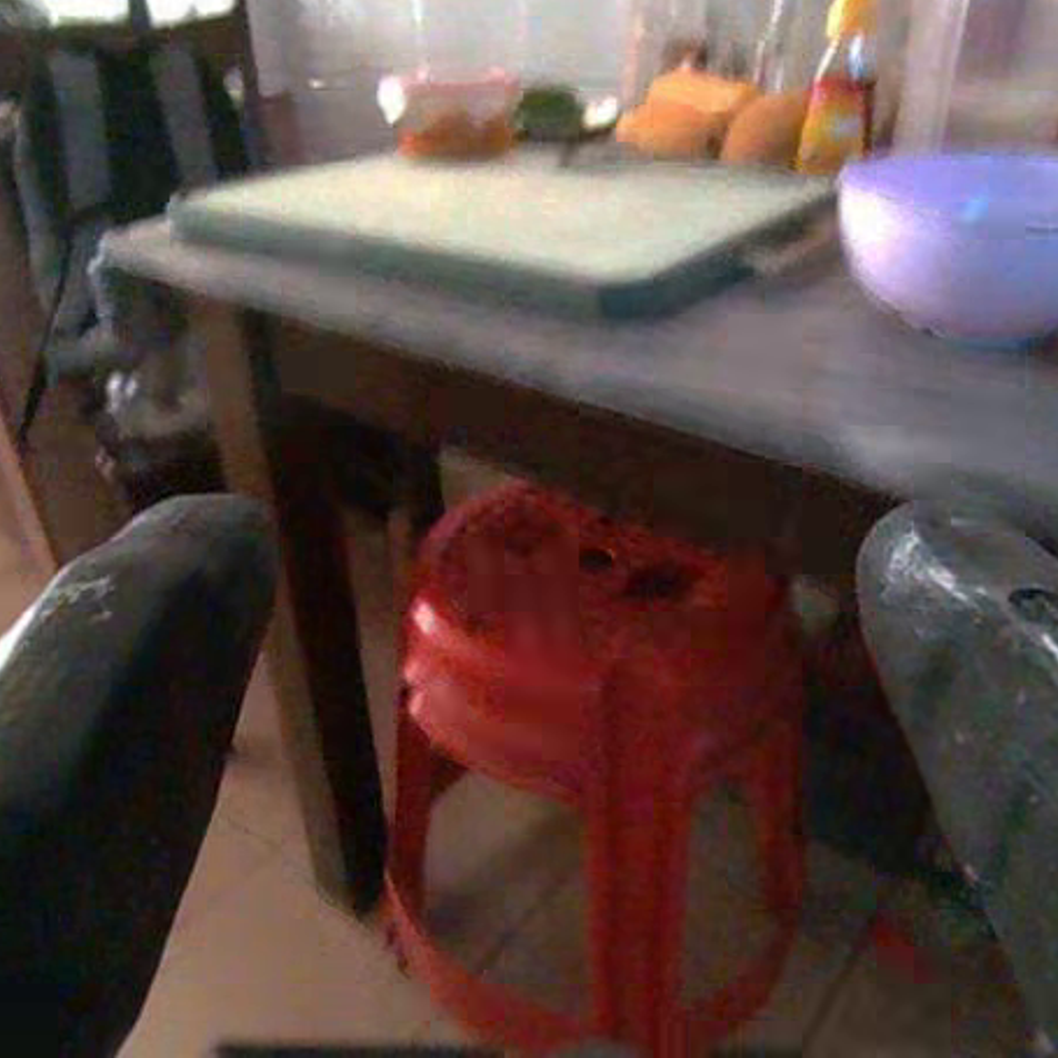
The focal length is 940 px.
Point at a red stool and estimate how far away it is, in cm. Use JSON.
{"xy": [601, 668], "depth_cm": 60.1}
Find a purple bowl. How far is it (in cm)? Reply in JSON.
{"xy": [994, 249], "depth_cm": 36.7}
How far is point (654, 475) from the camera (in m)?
0.417
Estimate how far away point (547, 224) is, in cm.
55.1
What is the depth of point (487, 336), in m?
0.455
